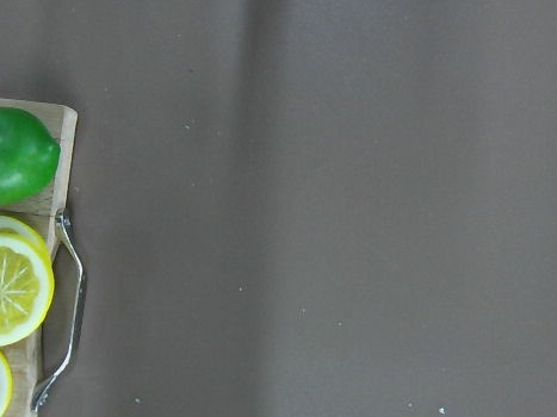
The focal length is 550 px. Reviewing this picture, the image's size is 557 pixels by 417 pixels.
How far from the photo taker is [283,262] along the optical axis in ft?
1.085

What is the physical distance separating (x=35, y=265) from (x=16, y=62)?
0.129 metres

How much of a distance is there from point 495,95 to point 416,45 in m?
0.056

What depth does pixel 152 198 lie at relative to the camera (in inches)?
13.17

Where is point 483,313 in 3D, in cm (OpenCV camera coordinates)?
(12.1, 6.2, 32.6)

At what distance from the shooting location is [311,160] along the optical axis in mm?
331

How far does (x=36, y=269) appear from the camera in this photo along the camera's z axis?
0.996 ft

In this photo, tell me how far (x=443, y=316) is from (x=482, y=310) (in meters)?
0.023

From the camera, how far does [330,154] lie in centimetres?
33.0

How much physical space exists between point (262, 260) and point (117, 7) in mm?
179

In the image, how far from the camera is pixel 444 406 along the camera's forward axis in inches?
12.84

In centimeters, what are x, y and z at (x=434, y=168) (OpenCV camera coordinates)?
(9.3, -2.4, 32.8)

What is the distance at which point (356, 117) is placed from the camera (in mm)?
330

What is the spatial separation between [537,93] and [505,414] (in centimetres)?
19.0

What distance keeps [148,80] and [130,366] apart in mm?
172

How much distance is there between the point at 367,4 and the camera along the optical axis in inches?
13.01

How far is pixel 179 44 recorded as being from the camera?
335 mm

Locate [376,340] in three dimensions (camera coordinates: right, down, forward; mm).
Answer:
(58, 78, 328)
